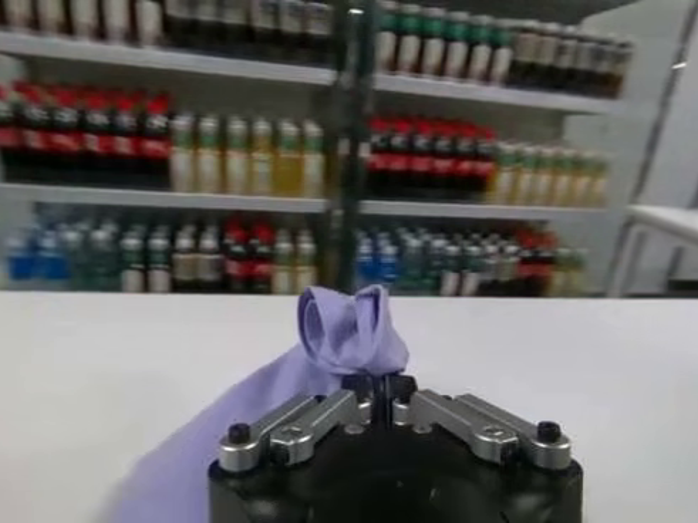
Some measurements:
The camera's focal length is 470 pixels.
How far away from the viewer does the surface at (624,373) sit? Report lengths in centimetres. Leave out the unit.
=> 53.4
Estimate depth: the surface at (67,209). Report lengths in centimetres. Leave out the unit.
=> 150.7
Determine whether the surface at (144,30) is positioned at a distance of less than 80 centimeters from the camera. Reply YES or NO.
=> NO
